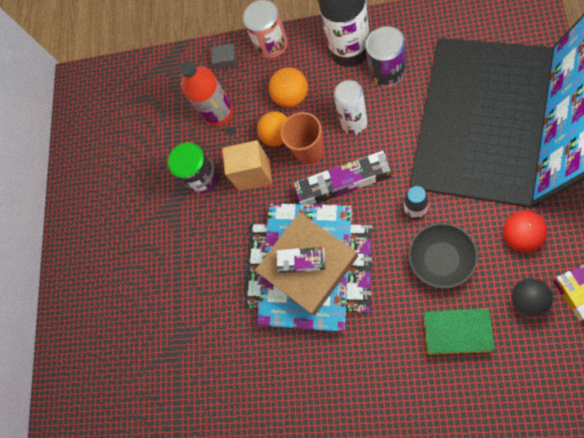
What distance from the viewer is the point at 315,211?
1.092 m

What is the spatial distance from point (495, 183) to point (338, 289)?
1.165ft

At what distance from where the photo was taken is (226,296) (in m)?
1.111

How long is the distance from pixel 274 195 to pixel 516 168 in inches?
18.41

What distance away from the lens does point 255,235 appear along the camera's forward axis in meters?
1.124

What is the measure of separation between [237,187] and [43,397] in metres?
0.580

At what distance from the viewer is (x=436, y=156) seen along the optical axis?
1.097 m

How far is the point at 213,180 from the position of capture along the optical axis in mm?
1155

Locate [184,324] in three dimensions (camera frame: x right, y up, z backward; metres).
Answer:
(-0.214, -0.211, -1.111)

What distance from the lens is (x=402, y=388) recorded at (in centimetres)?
100.0

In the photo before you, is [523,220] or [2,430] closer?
[523,220]

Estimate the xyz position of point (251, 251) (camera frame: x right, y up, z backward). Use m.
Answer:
(-0.081, -0.065, -1.116)

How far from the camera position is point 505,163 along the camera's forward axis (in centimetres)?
106.7

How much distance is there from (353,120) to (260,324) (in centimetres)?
43.2

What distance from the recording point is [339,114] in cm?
109.0

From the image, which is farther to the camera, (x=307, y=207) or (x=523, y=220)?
(x=307, y=207)
